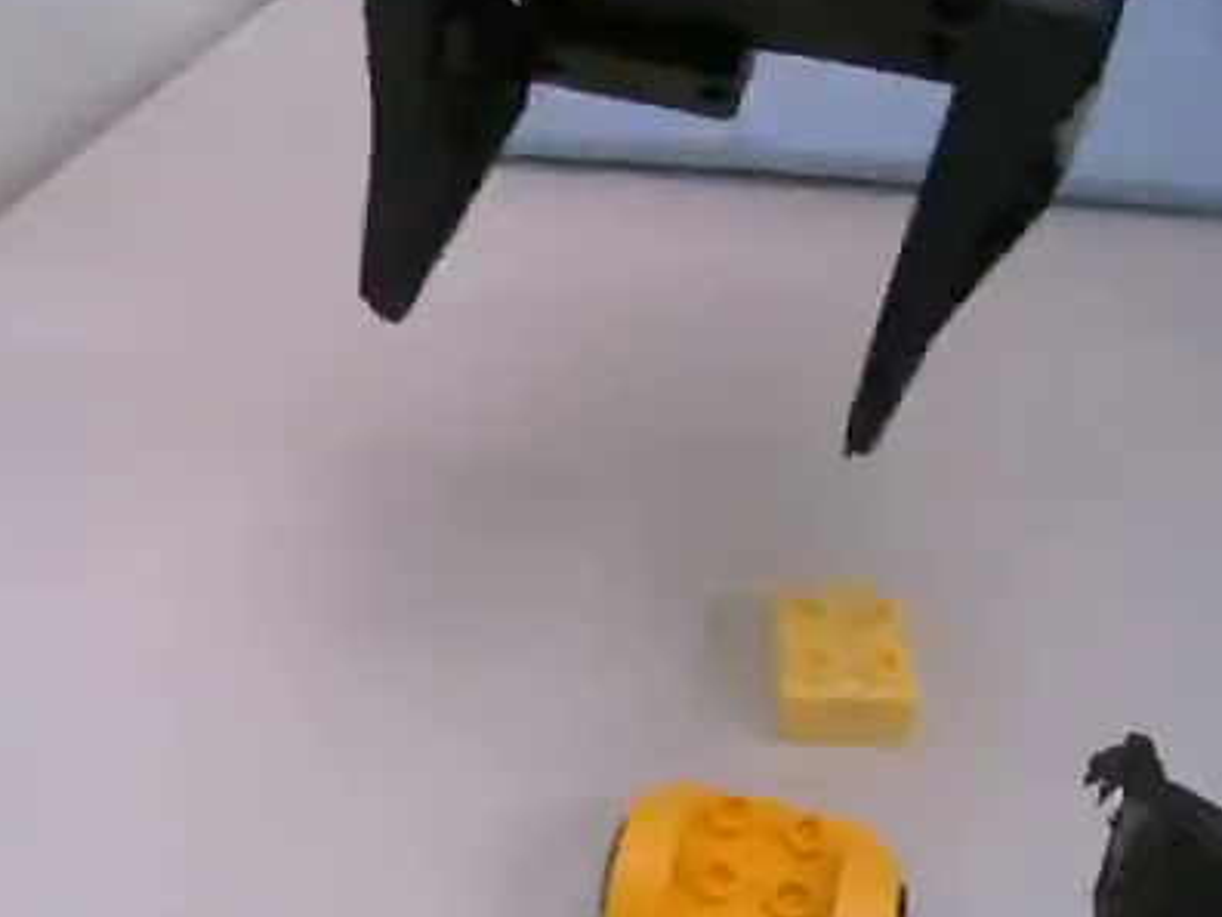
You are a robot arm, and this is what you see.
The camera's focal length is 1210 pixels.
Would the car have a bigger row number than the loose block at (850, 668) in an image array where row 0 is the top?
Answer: yes
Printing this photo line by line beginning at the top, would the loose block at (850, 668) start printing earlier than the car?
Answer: yes
